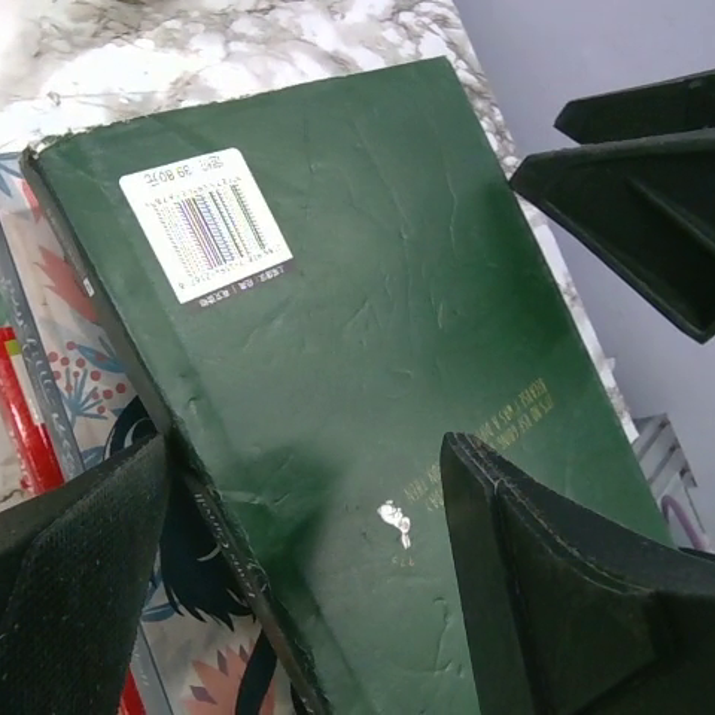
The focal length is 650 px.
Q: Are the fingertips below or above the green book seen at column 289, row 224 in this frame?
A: The fingertips appear below the green book seen at column 289, row 224 in the frame.
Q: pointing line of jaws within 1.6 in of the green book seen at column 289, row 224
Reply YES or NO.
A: YES
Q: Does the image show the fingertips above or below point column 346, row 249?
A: The fingertips appear below point column 346, row 249 in the image.
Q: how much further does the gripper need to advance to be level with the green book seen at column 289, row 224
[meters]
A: Around 0.056 m to go.
